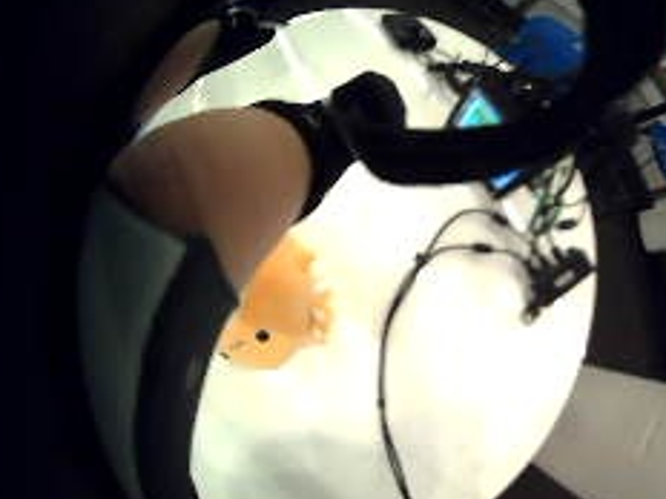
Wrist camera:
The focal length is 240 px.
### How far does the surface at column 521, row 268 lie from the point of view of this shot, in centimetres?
22.1

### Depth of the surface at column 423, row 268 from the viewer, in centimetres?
23.4

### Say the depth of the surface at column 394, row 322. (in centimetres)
22.5

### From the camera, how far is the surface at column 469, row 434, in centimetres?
18.5

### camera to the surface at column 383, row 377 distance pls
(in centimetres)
21.5

